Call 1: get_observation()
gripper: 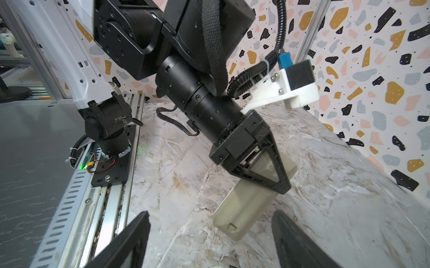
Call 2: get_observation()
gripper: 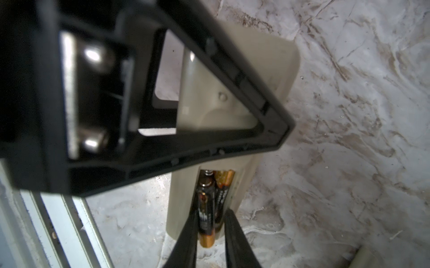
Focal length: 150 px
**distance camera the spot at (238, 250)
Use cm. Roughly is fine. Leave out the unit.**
6

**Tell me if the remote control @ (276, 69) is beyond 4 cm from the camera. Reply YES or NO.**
YES

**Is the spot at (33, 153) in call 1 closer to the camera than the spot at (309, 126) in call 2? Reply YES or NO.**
NO

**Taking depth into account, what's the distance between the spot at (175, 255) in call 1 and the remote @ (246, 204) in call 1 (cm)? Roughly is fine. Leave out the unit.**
17

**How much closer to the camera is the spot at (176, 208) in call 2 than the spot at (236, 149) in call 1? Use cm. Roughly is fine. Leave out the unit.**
6

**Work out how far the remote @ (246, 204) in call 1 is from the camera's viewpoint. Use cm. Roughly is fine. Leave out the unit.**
20

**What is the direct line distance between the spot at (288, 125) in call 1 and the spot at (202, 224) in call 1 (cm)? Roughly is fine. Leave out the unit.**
48

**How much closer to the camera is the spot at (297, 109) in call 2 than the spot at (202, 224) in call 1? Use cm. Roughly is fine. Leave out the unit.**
12

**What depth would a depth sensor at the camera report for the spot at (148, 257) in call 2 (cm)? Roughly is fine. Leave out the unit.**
17

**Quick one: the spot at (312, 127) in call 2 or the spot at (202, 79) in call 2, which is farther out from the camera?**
spot at (312, 127) in call 2

